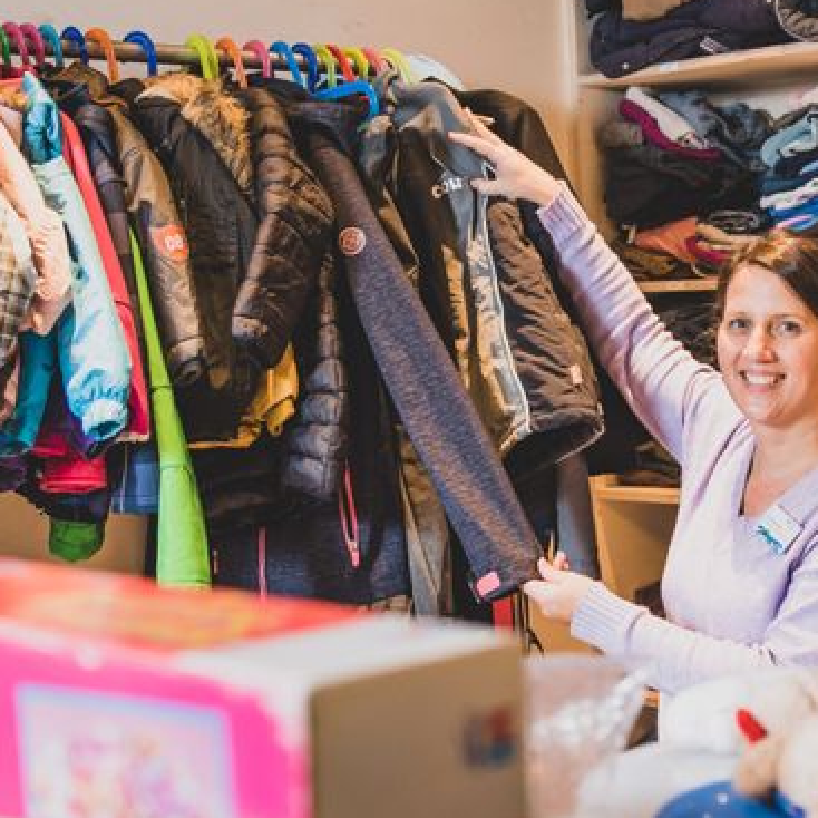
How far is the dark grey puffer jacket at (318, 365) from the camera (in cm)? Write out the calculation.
Opposite edges: (328, 257), (310, 502)
Real size: about 32.5 cm
Apparent size = sqrt((328 - 310)^2 + (502 - 257)^2) = 246 px
Focal length: about 1790 px
Distance = focal length * real size / apparent size = 1790 * 32.5 / 246 = 236.5 cm
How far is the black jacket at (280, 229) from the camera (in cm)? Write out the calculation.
Opposite edges: (264, 86), (250, 372)
Real size: about 36.5 cm
Apparent size = sqrt((264 - 250)^2 + (372 - 86)^2) = 286 px
Distance = focal length * real size / apparent size = 1790 * 36.5 / 286 = 228.4 cm
